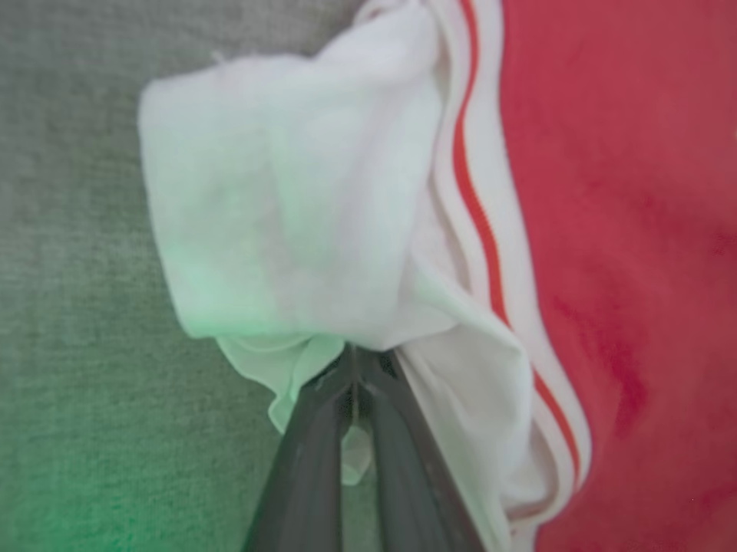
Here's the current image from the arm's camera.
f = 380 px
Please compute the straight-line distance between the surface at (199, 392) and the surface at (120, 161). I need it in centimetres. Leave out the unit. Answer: 5.1
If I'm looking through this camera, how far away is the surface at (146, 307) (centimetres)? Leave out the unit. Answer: 7.4
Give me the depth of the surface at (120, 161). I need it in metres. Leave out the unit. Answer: 0.069
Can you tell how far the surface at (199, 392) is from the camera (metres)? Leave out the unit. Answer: 0.082
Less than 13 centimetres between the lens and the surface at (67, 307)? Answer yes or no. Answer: yes
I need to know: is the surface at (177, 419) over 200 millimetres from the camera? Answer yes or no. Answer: no
